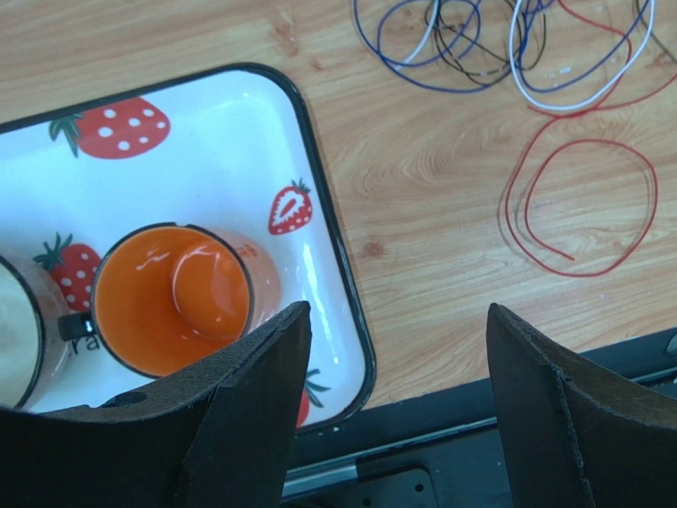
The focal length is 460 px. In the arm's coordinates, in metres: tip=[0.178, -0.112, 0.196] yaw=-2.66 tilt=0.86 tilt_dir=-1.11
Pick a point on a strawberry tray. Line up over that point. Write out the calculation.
Strawberry tray: pixel (338, 255)
Going straight down, the gripper lands at: (392, 280)
Error right in the image ~ -0.039 m
Error up in the image ~ 0.018 m
Image right, in the arm's axes = (cos(yaw), sin(yaw)) = (cos(-2.66), sin(-2.66)) = (-0.886, -0.463)
Image up, in the arm's axes = (-sin(yaw), cos(yaw)) = (0.463, -0.886)
Move = error right * image right + error up * image up = -0.039 * (-0.886, -0.463) + 0.018 * (0.463, -0.886) = (0.043, 0.002) m
Target = tip + move = (0.178, -0.112) + (0.043, 0.002) = (0.221, -0.110) m
Distance to move = sqrt(0.043**2 + 0.002**2) = 0.043 m
Lined up before moving (within 0.02 m)? 0.043 >= 0.02, so no
